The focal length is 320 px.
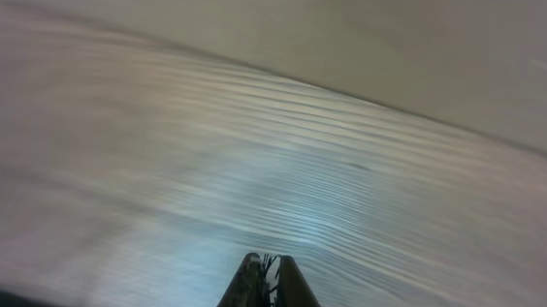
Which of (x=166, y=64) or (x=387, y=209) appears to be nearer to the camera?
(x=387, y=209)

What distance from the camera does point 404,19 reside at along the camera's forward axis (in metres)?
0.257

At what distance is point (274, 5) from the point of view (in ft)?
0.861

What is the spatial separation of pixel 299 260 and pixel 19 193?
0.267 meters

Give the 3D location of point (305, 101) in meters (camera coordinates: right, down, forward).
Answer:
(0.033, -0.054, 0.323)

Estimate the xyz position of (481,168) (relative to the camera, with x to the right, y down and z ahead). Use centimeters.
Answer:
(20.7, 1.6, 30.9)

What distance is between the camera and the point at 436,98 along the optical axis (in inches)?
11.35

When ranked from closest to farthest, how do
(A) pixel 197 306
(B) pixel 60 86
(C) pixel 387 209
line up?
(A) pixel 197 306
(C) pixel 387 209
(B) pixel 60 86

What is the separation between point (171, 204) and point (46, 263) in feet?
0.389

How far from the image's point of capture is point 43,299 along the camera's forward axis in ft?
0.886

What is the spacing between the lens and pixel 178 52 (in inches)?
13.11

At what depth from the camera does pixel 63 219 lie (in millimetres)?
287

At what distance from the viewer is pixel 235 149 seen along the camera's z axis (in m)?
0.308

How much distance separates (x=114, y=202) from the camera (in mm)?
292

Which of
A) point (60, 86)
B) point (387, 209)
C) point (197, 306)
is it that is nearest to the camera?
point (197, 306)

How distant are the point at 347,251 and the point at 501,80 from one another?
195 mm

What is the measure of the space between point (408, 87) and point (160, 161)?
244 mm

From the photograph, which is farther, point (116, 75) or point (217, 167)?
point (116, 75)

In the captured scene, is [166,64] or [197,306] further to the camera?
[166,64]

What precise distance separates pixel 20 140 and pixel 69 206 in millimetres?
85

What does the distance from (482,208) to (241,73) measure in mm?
275

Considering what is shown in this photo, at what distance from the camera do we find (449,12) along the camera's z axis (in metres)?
0.257

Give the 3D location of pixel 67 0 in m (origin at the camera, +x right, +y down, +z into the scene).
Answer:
(-0.209, -0.155, 0.319)
